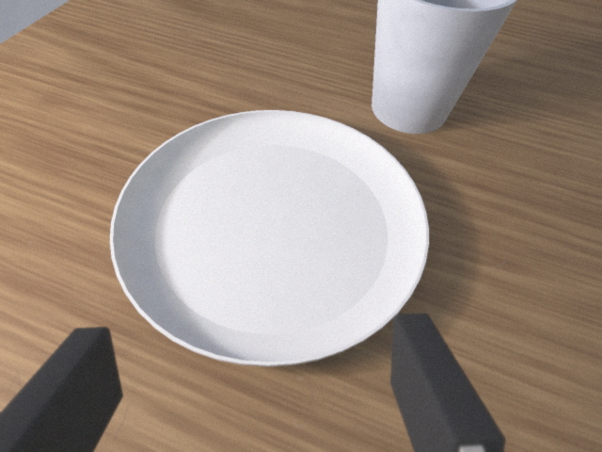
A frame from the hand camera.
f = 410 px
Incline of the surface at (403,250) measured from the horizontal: 22°
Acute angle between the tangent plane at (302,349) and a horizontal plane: 27°
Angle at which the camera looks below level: 53°
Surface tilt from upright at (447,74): 7°
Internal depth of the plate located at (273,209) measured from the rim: 1.5 cm
